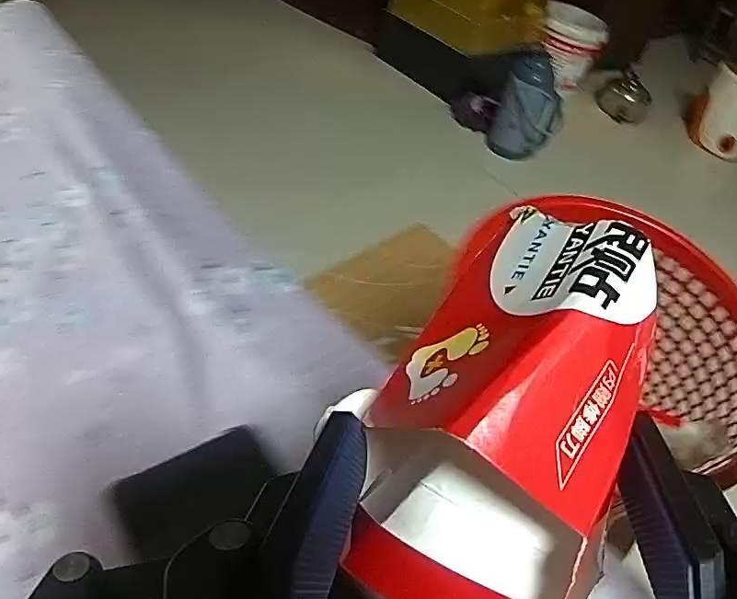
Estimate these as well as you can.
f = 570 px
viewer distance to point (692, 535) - 0.07 meters.
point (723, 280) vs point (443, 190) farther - Point (443, 190).
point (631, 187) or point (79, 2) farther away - Point (79, 2).
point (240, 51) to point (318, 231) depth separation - 0.62 meters.
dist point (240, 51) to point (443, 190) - 1.09 meters.
